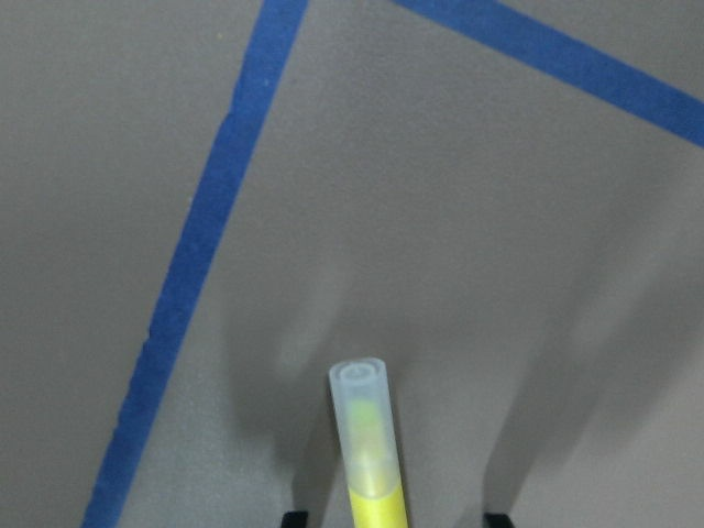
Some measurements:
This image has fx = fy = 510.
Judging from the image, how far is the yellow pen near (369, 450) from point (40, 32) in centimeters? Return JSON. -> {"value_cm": 13.6}
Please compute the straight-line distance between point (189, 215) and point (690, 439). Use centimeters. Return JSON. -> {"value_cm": 16.3}
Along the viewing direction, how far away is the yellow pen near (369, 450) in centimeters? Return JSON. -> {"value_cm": 14.1}
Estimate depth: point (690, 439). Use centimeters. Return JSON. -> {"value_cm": 15.7}
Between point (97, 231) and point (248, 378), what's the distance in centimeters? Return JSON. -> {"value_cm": 5.7}
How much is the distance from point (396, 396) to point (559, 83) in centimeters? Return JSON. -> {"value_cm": 9.6}
